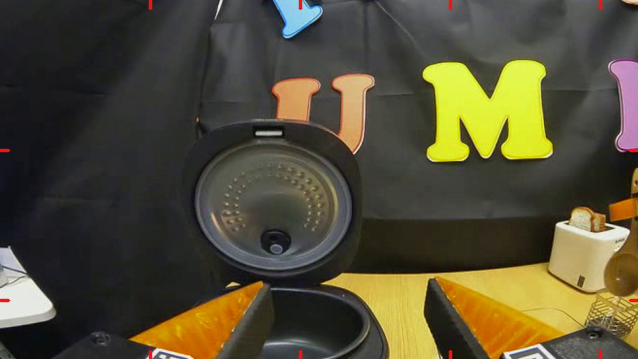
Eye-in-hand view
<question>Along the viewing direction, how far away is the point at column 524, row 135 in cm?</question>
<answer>about 63.9 cm</answer>
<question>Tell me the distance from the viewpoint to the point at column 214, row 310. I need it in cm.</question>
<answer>about 11.5 cm</answer>
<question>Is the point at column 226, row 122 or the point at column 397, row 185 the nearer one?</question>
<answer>the point at column 397, row 185</answer>
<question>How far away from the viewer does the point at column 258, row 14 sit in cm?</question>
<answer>about 95.5 cm</answer>
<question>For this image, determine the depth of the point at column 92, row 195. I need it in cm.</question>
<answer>about 69.5 cm</answer>
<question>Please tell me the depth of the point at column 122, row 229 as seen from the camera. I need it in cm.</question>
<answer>about 76.4 cm</answer>
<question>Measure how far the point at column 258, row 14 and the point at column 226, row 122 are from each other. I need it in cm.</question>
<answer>about 47.5 cm</answer>
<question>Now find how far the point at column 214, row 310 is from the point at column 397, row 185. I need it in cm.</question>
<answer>about 71.1 cm</answer>
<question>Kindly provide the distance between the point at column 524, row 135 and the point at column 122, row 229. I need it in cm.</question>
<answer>about 113.5 cm</answer>
